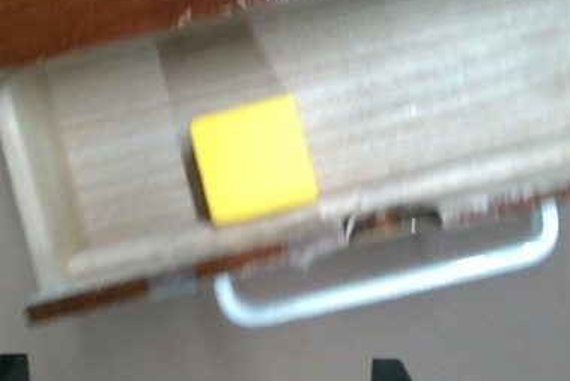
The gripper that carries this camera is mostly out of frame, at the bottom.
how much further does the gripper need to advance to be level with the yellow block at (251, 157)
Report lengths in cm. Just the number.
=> 10.7
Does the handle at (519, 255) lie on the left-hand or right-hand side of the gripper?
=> right
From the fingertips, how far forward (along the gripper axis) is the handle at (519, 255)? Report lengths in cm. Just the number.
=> 10.8
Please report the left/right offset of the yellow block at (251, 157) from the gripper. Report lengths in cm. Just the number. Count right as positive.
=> +1.5
